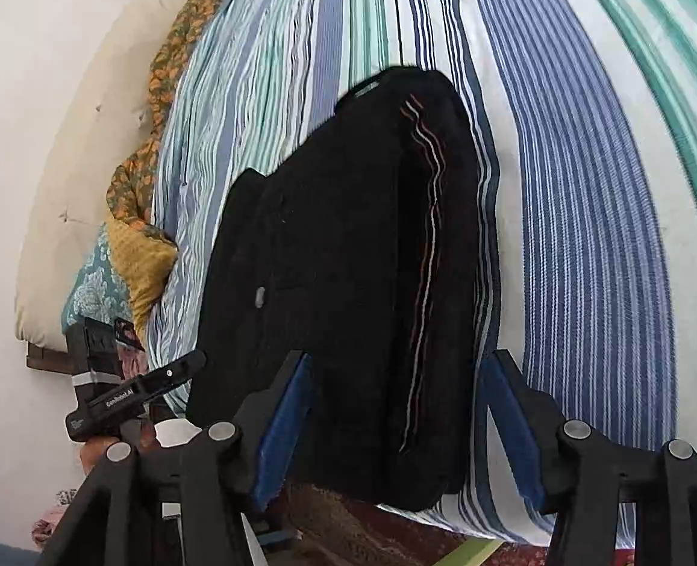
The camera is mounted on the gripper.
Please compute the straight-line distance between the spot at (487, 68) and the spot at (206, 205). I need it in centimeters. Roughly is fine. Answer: about 55 cm
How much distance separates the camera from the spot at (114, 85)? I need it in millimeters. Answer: about 1120 mm
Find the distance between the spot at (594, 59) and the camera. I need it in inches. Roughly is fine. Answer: about 4 in
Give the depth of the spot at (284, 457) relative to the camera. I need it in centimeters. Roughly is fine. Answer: about 9 cm
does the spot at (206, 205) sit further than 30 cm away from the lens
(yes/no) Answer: yes
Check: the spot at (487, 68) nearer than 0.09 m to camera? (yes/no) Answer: no
